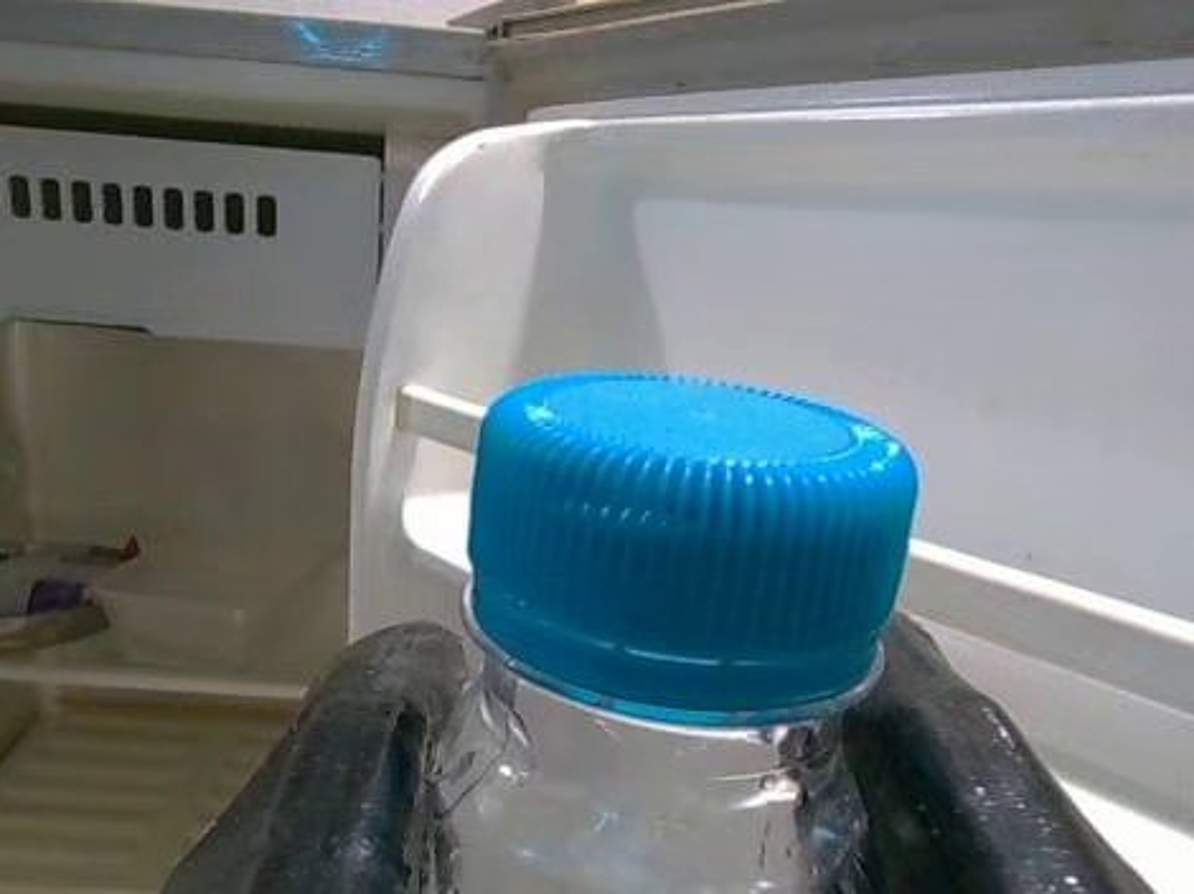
Would you mind estimating how wide the blue cap is? -> 3.0cm
How far off is the blue cap from whoever took this picture? -> 6.3cm
